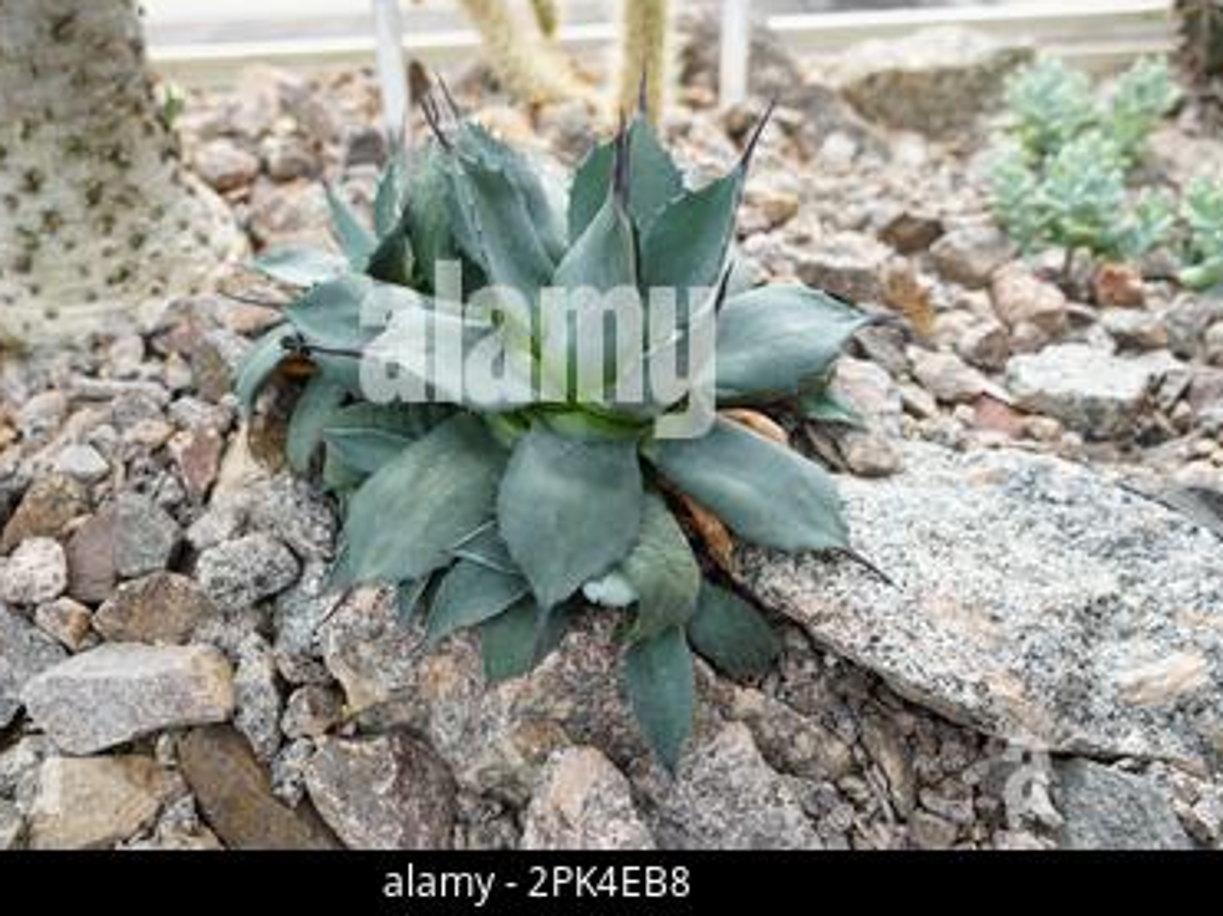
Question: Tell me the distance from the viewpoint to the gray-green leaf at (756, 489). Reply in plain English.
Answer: It's about 0.842 meters away.

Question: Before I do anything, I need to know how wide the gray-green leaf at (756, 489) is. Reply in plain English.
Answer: The gray-green leaf at (756, 489): about 0.045 meters.

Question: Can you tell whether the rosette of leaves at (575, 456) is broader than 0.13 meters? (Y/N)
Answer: Y.

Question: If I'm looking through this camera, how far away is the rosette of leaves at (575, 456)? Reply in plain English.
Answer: I'd say 0.835 meters.

